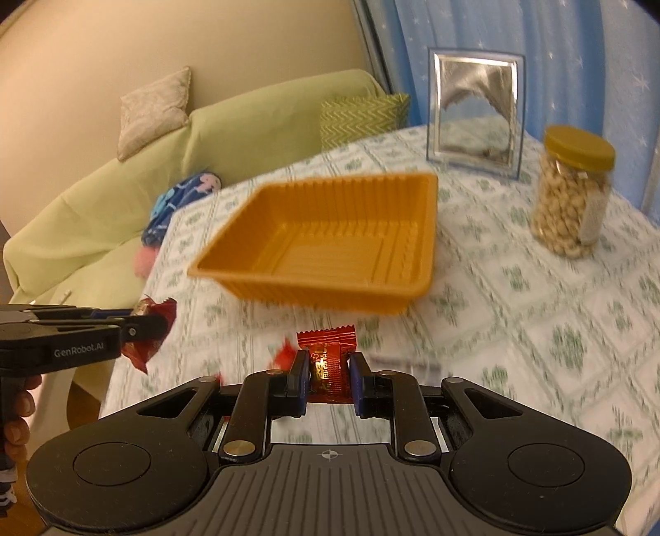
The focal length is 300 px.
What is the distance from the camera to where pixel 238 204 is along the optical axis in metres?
0.586

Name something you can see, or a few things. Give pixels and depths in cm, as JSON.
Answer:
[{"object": "smaller red wrapped snack", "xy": [328, 363], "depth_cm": 13.7}, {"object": "empty orange plastic tray", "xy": [330, 247], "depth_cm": 41.1}]

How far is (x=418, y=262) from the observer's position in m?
0.293

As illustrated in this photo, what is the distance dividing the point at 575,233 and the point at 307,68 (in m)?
1.607

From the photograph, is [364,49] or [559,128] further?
[364,49]

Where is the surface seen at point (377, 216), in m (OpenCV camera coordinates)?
(0.066, -0.095, 0.420)

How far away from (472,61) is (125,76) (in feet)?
5.793

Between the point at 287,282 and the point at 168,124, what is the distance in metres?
1.383

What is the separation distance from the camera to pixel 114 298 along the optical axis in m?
1.123

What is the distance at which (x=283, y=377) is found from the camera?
0.316 ft

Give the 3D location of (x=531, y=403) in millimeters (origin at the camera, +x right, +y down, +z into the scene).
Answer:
(164, 97, 200)

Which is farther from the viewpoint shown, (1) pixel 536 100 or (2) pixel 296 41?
(2) pixel 296 41

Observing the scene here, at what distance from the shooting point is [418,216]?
1.297ft

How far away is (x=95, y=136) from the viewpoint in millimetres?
1251

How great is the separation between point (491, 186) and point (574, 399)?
0.361 meters

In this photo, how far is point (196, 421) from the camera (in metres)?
0.067

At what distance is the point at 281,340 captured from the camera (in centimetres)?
31.8

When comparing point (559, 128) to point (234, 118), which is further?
point (234, 118)
